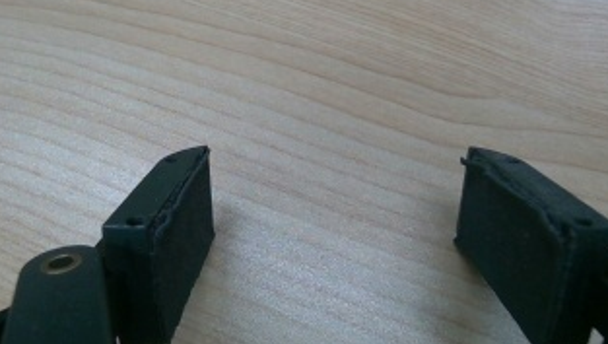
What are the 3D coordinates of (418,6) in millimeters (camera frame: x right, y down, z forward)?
(40, -58, 145)

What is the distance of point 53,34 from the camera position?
138mm

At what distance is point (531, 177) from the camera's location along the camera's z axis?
0.251 feet

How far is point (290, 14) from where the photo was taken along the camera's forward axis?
0.469 ft

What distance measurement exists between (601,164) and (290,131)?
0.087m

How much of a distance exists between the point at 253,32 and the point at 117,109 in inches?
1.98

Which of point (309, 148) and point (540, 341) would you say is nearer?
point (540, 341)

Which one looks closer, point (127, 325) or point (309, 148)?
point (127, 325)

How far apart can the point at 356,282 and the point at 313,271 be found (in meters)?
0.010

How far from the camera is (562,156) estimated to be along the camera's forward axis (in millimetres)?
118

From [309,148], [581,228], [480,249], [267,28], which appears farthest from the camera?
[267,28]

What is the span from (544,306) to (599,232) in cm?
1.5

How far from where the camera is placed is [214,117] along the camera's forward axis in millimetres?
123

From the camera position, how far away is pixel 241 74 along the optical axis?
131 mm

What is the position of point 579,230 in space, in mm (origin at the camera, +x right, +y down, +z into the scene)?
(40, 8, 62)

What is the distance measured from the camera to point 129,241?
0.063m

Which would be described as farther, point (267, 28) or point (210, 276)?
point (267, 28)

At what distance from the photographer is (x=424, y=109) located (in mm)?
125

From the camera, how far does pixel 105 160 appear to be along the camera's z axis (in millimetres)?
116

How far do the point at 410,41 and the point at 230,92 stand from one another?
6.1 cm

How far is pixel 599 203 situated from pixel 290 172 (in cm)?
8.2

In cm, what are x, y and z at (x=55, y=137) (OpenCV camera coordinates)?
(-7.1, -1.0, 12.0)

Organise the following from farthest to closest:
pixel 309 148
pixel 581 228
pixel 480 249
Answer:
pixel 309 148 → pixel 480 249 → pixel 581 228
